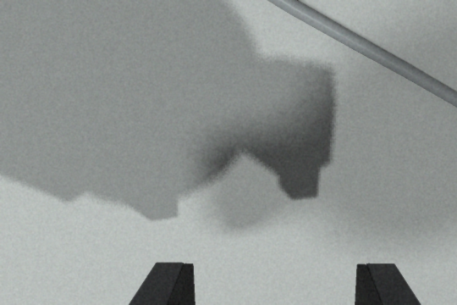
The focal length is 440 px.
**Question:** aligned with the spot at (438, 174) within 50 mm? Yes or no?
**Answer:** no

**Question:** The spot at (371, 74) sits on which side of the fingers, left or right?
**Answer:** That's right.

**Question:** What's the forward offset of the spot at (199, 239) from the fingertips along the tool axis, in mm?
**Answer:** 46 mm forward.

